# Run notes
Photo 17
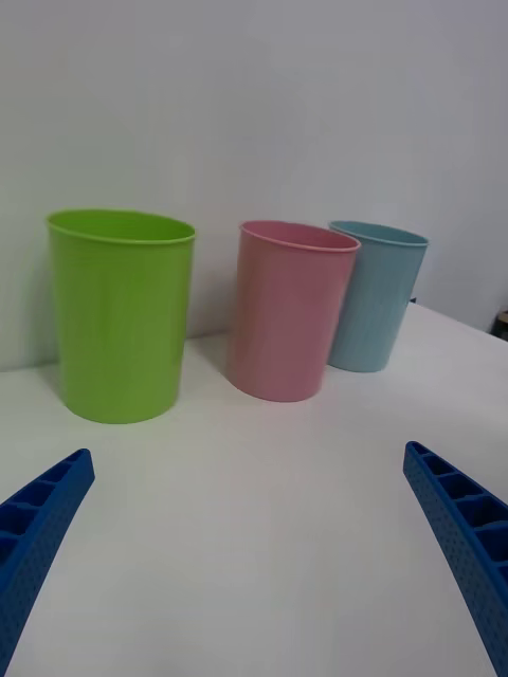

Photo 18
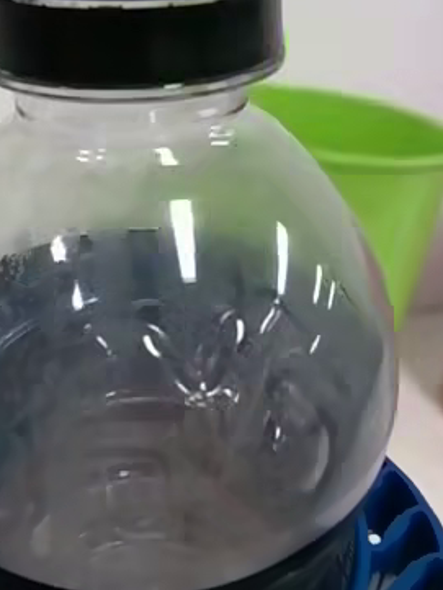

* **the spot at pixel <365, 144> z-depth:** 439 millimetres
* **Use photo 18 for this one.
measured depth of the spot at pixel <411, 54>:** 501 millimetres
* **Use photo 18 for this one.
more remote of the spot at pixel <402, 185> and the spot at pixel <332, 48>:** the spot at pixel <332, 48>
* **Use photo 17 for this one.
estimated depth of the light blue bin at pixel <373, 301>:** 644 millimetres
